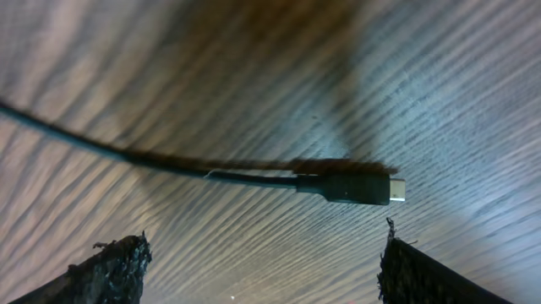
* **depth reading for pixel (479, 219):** 0.119 m
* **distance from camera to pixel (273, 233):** 0.130 m
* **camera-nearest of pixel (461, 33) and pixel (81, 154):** pixel (461, 33)
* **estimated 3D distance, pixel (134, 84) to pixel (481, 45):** 0.103 m
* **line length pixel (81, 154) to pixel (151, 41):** 0.057 m
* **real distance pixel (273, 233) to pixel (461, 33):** 0.103 m
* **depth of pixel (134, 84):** 0.087 m
